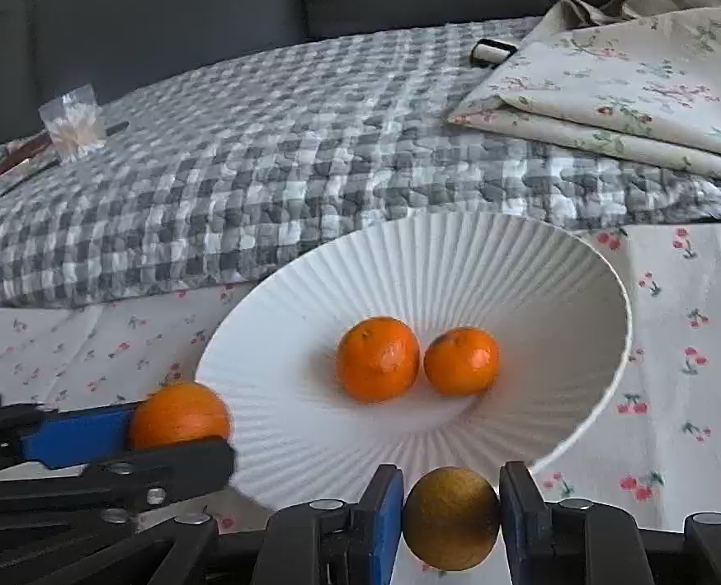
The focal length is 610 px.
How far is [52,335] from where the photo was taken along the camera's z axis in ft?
1.57

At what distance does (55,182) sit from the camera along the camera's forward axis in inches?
23.71

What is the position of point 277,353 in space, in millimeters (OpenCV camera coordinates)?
(-45, 32, 331)

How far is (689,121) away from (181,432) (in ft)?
1.15

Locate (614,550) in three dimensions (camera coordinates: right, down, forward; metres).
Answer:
(0.034, 0.036, 0.075)

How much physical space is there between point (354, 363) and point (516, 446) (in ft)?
0.32

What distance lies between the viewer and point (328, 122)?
1.628ft

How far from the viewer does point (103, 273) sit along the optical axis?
0.48 m

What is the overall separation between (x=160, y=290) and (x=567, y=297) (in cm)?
30.5

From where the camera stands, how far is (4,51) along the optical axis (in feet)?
3.42

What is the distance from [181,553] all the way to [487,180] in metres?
0.34

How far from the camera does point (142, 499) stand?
0.474 feet

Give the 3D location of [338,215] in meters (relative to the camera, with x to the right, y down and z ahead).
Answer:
(-0.015, -0.052, 0.414)

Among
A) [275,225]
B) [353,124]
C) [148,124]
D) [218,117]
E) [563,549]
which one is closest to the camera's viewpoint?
[563,549]

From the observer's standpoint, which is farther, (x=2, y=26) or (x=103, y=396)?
(x=2, y=26)

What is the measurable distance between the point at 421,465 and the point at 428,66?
485mm

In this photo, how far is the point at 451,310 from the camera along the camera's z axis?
13.21 inches

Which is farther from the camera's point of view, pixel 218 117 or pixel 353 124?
pixel 218 117

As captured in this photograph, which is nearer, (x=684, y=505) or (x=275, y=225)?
(x=684, y=505)

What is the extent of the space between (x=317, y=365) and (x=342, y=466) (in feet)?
0.27

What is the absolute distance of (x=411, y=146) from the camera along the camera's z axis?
1.416 ft

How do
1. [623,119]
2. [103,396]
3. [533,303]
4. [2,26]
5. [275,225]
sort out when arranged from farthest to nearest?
[2,26] → [275,225] → [103,396] → [623,119] → [533,303]

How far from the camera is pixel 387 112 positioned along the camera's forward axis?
1.601ft
